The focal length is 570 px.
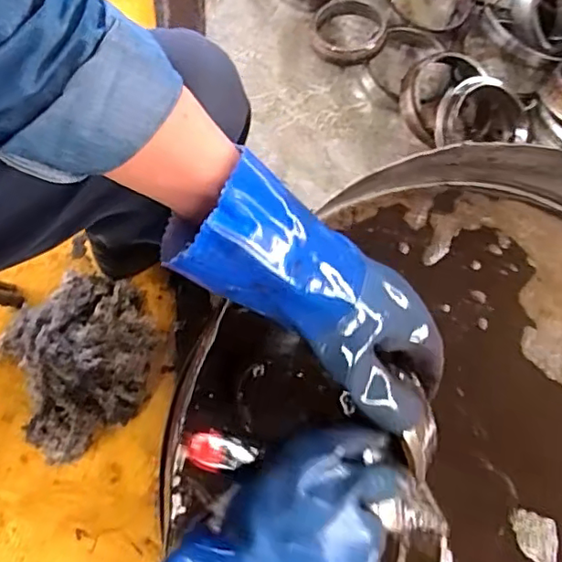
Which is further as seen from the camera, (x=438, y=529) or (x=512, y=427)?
(x=512, y=427)

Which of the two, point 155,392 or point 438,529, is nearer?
point 438,529

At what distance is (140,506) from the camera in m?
0.759

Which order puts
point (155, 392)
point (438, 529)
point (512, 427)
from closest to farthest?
point (438, 529) → point (512, 427) → point (155, 392)

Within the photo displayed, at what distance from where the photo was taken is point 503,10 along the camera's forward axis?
0.867 meters

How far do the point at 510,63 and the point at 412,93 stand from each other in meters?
0.186

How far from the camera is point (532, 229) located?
23.14 inches

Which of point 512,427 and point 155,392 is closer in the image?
point 512,427

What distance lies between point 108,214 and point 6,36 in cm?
19.4

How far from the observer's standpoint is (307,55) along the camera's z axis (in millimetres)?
863

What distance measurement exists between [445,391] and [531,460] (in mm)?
82

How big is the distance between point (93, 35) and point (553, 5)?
0.861 meters

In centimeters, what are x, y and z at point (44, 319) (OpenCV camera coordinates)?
(-30.1, 4.2, 72.2)

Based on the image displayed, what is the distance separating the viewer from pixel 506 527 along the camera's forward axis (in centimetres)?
53.4

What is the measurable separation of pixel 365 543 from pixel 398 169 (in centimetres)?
28.3

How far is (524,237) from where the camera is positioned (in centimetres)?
58.6

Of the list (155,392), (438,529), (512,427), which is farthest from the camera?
(155,392)

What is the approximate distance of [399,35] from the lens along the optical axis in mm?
900

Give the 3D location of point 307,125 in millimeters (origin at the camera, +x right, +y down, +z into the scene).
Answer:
(38, -242, 849)

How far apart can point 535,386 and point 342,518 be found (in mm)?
283

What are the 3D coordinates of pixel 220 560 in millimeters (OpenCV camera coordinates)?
(-35, 141, 344)

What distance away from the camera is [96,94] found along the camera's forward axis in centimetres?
29.8

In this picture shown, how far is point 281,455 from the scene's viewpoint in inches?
14.67
